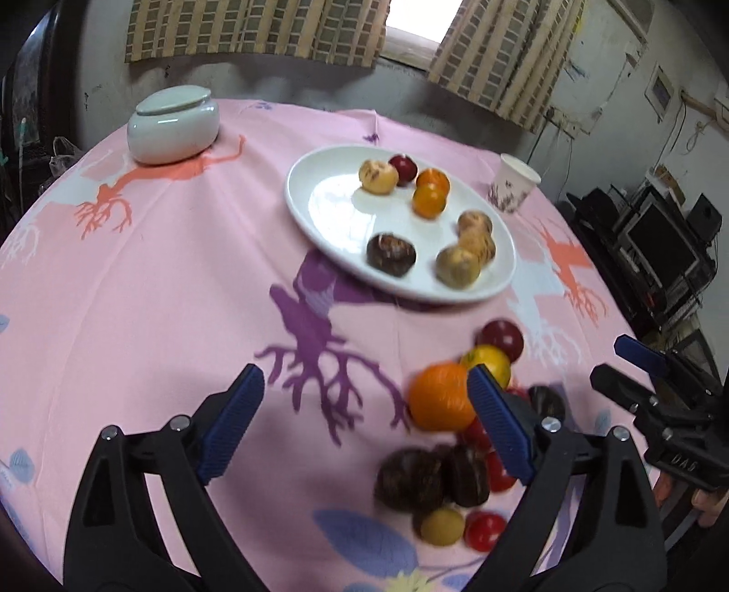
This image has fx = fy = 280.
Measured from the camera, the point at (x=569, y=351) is 0.244 m away.
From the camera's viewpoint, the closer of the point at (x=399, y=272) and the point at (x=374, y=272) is the point at (x=374, y=272).
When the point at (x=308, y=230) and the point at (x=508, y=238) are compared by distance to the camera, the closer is the point at (x=308, y=230).
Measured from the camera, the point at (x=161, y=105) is 0.214 m away.
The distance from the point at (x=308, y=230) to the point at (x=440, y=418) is 0.157 m.
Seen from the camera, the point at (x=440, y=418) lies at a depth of 0.145 m.
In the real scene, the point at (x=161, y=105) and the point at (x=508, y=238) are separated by 0.451 m, point to point.
